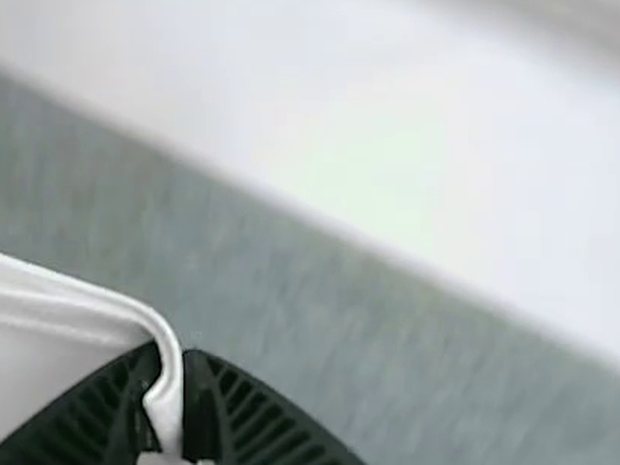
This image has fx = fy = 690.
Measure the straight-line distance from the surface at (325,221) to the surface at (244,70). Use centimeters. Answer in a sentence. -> As the crow flies, the surface at (325,221) to the surface at (244,70) is 14.5cm.
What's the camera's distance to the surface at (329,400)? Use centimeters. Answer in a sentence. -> From where the picture was taken, the surface at (329,400) is about 45.5cm away.
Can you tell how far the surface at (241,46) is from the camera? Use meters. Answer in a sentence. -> From where the picture was taken, the surface at (241,46) is about 0.562m away.
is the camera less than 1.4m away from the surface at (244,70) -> Yes
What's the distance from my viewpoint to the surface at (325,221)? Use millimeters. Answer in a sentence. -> The depth of the surface at (325,221) is 596mm.
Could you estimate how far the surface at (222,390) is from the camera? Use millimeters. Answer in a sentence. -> Seen from the camera, the surface at (222,390) lies at a depth of 116mm.
